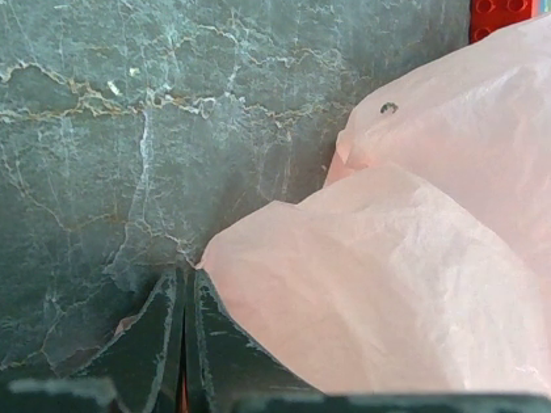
**Camera distance of the spot at column 206, row 278? (in meters) Answer in a sentence.**
The range from the camera to the spot at column 206, row 278 is 0.13 m.

**How far apart, point to point, are the spot at column 206, row 278 and the spot at column 184, row 350? (in meters) Answer in a sentence.**
The real-world distance between the spot at column 206, row 278 and the spot at column 184, row 350 is approximately 0.04 m.

**i need the depth for the spot at column 184, row 350
(in meters) Answer in a sentence.**
The camera is separated from the spot at column 184, row 350 by 0.10 m.

**Tell me the distance from the viewpoint to the spot at column 4, row 308. (in meters) Answer in a sentence.**
The spot at column 4, row 308 sits 0.11 m from the camera.

**which is nearer, the spot at column 87, row 168 or the spot at column 437, row 125
Answer in a sentence.**
Between the spot at column 437, row 125 and the spot at column 87, row 168, the nearer to the camera turns out to be the spot at column 87, row 168.

